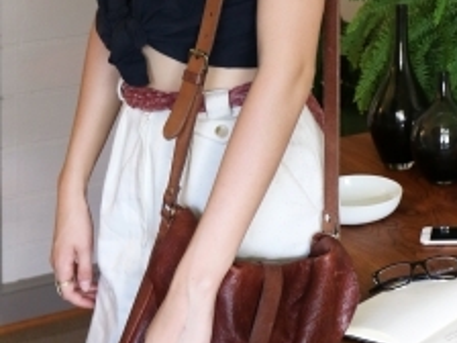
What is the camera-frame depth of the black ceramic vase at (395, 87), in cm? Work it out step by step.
Edges: (407, 10), (377, 151)
Physical size across the line of sight ≈ 26.0 cm
Apparent size = √((407 − 377)² + (151 − 10)²) = 144 px
Focal length ≈ 1130 px
Distance from the camera = focal length × physical size ÷ apparent size = 1130 × 26.0 ÷ 144 = 204.0 cm
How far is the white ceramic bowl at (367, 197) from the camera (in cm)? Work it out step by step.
Edges: (339, 197), (402, 197)
Physical size across the line of sight ≈ 10.4 cm
Apparent size = 402 − 339 = 63 px
Distance from the camera = focal length × physical size ÷ apparent size = 1130 × 10.4 ÷ 63 = 186.5 cm
